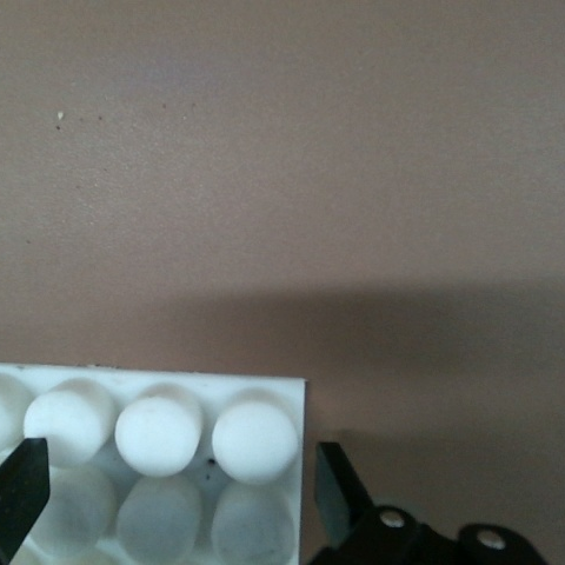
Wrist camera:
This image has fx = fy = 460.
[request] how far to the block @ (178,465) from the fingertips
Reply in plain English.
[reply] The block @ (178,465) is located 0.019 m from the end effector's fingertips.
